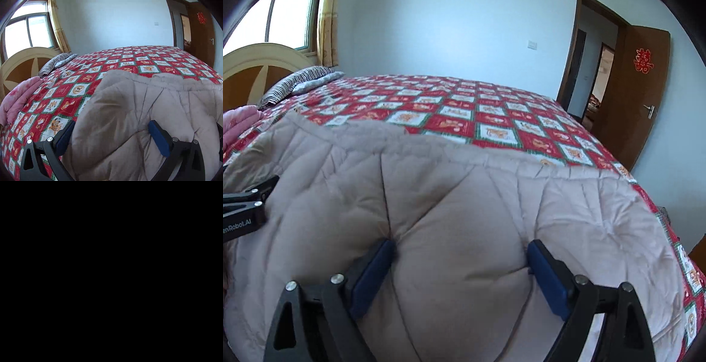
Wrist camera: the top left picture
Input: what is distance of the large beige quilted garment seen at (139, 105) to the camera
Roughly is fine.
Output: Roughly 12 centimetres
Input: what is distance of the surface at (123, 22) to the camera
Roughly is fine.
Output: Roughly 138 centimetres
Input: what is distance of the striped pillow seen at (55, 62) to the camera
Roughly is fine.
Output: Roughly 91 centimetres
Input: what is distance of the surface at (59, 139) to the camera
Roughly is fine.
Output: Roughly 6 centimetres
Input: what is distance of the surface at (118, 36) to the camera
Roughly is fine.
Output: Roughly 162 centimetres
